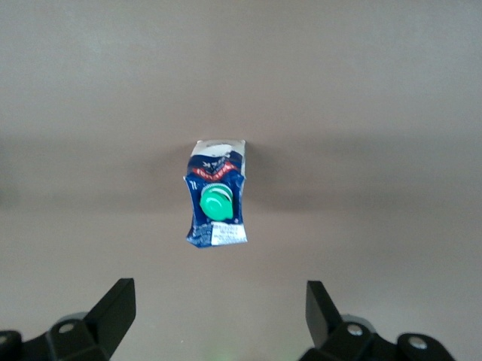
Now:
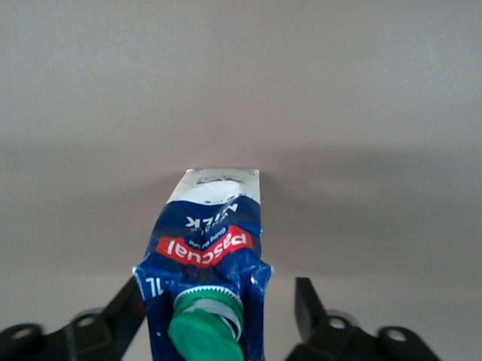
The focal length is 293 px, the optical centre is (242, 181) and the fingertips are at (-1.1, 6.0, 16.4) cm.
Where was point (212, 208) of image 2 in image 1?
[216, 158]
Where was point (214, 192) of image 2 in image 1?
[217, 150]
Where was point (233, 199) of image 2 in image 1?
[227, 152]
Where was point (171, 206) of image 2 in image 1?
[194, 157]
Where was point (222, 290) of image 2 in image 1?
[223, 185]
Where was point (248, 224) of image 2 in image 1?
[235, 162]
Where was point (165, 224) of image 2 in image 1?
[194, 162]
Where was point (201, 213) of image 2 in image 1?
[210, 160]
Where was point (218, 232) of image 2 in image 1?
[220, 166]
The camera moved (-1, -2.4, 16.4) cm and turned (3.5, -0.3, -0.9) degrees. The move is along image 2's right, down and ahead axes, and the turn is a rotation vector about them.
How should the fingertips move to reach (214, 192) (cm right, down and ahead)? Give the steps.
Match in image 1: (217, 150)
Lens distortion: small
Corrected for the turn = (217, 150) rotated by (-3.5, 0.3, 0.9) degrees = (219, 168)
Disparity in y = 168 - 192 = -24 px
Pixels from centre = 168 - 181 = -13 px
Depth = (focal length * move down - pixels from centre * move ahead) / disparity = (293 * (-2.4) - (-13) * 16.4) / (-24) = (-703.2 - (-213.2)) / (-24) = -490 / (-24) = 20.4 cm
Right of the camera = (x - centre x) * depth / focal length = (214 - 242) * 20.4 / 293 = -1.9 cm
Down from the camera = (y - centre y) * depth / focal length = (192 - 181) * 20.4 / 293 = 0.8 cm
From the fingertips = (right, down, depth) - fingertips = (-1.9, 0.8, 20.4) - (-1.1, 6.0, 16.4) = (-0.8, -5.2, 4.0) cm
Would the fingertips close on that exact spot? no
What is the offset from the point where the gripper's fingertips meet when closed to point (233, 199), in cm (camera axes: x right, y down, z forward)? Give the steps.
Match in image 1: (227, 152)
Lens distortion: small
Corrected for the turn = (227, 152) rotated by (-3.5, 0.3, 0.9) degrees = (229, 170)
Disparity in y = 170 - 199 = -29 px
Pixels from centre = 170 - 181 = -11 px
Depth = (focal length * move down - pixels from centre * move ahead) / disparity = (293 * (-2.4) - (-11) * 16.4) / (-29) = (-703.2 - (-180.4)) / (-29) = -522.8 / (-29) = 18.0 cm
Right of the camera = (x - centre x) * depth / focal length = (233 - 242) * 18.0 / 293 = -0.6 cm
Down from the camera = (y - centre y) * depth / focal length = (199 - 181) * 18.0 / 293 = 1.1 cm
From the fingertips = (right, down, depth) - fingertips = (-0.6, 1.1, 18.0) - (-1.1, 6.0, 16.4) = (0.5, -4.9, 1.6) cm
Would the fingertips close on that exact spot? no
